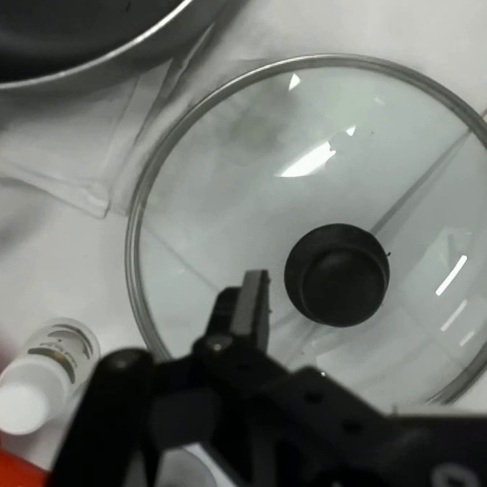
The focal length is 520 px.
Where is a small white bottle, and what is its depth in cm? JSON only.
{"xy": [48, 373], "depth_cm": 28.0}
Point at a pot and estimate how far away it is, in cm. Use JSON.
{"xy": [54, 31], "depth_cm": 29.0}
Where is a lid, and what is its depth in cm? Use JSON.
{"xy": [330, 176], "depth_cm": 32.2}
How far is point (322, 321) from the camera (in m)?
0.287
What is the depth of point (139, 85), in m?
0.306
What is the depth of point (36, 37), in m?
0.289
